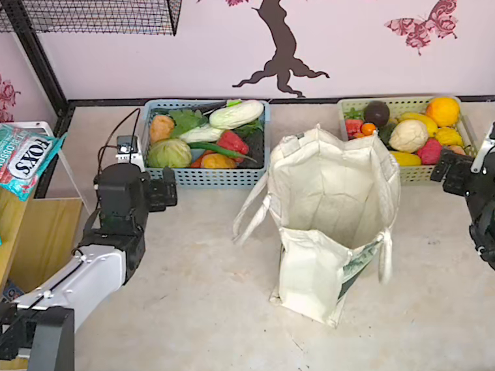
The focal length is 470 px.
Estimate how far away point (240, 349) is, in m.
0.848
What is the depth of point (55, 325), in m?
0.447
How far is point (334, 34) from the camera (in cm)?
114.4
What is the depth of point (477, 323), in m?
0.875
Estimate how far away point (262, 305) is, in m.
0.901
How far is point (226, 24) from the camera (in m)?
1.113
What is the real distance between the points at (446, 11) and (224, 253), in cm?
74.8
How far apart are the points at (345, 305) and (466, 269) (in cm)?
25.9
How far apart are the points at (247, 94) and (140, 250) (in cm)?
64.3
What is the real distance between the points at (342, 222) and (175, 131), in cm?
42.5
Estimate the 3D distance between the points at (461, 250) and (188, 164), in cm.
60.2
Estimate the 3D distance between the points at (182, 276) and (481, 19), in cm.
90.3
